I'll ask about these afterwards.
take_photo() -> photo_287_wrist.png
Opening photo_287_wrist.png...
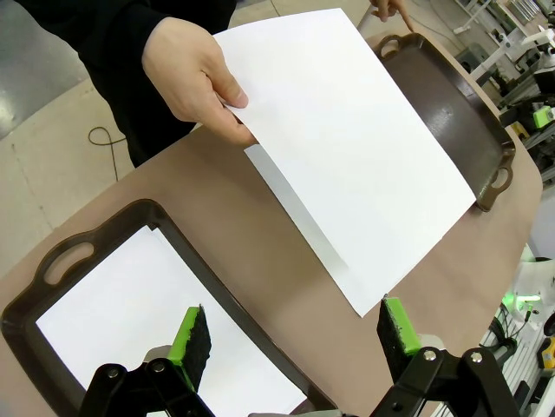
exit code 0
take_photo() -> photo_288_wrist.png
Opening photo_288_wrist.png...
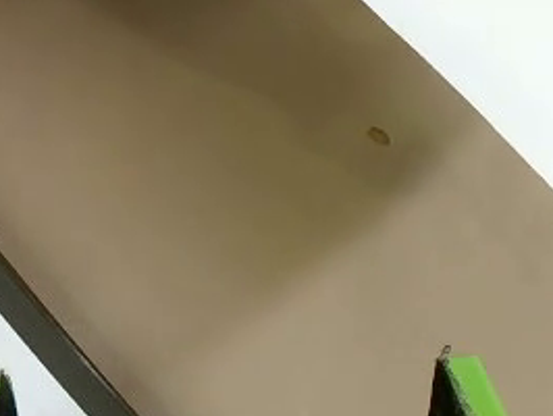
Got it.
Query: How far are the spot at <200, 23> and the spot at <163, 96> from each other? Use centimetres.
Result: about 5.6cm
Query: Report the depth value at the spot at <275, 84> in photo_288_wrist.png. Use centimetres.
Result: about 46.2cm
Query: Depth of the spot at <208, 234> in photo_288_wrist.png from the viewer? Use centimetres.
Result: about 42.5cm
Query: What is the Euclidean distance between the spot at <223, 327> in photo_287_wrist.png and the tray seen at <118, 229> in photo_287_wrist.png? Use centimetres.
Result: about 18.0cm
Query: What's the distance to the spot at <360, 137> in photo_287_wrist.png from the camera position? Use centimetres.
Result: about 30.3cm
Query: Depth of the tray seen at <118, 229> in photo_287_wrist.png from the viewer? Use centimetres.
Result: about 36.1cm
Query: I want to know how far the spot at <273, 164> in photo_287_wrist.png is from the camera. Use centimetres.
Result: about 45.6cm
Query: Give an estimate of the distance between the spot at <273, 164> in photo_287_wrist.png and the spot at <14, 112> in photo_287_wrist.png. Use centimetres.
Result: about 167.4cm
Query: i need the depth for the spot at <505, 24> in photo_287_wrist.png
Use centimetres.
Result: about 282.4cm
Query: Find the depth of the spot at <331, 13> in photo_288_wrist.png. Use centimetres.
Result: about 48.9cm
